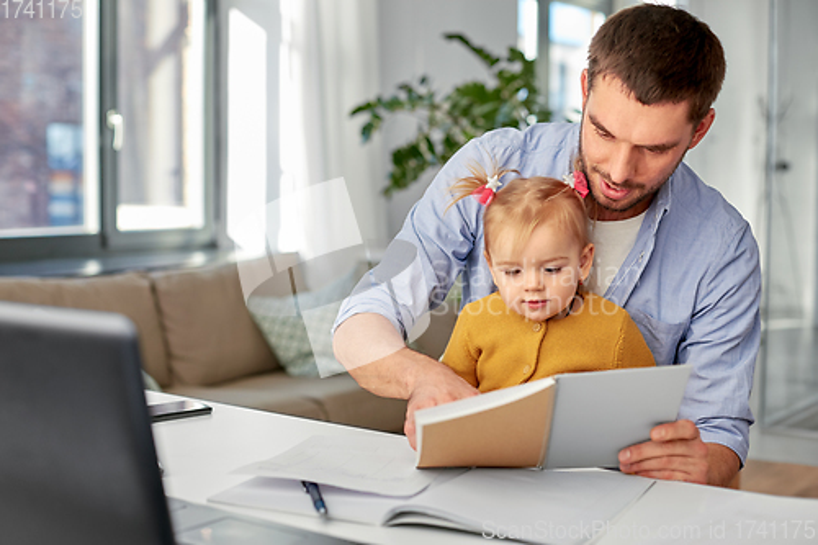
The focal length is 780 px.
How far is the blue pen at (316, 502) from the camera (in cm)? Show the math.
Edges: (308, 481), (327, 518)
Physical size parallel to the image plane ~ 4.0 cm
Apparent size = sqrt((327 - 308)**2 + (518 - 481)**2) = 42 px
Distance = focal length * physical size / apparent size = 780 * 4.0 / 42 = 74.3 cm
